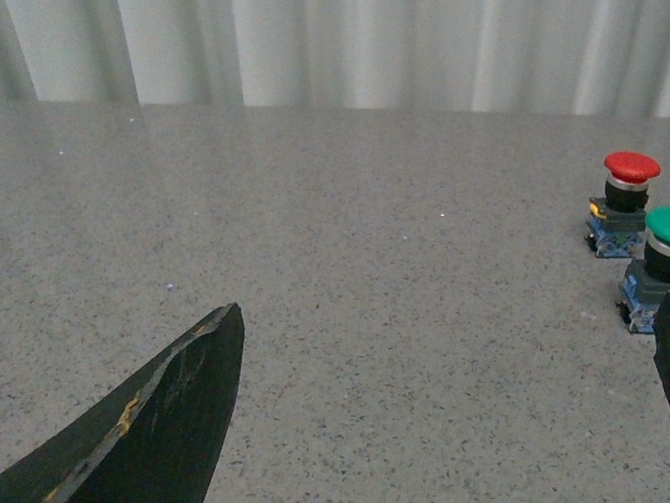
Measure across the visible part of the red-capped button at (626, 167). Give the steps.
Physical span ≈ 3.7 cm
Edges: (606, 167), (659, 167)
Span in pixels = 659 − 606 = 53 px
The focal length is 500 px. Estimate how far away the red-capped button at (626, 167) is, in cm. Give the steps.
Depth = focal length × physical span / span in pixels = 500 × 3.7 / 53 = 34.9 cm
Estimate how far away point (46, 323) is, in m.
0.311
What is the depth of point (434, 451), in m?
0.239
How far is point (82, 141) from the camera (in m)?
0.579
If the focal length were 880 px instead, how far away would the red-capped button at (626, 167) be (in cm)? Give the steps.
Depth = focal length × physical span / span in pixels = 880 × 3.7 / 53 = 61.4 cm
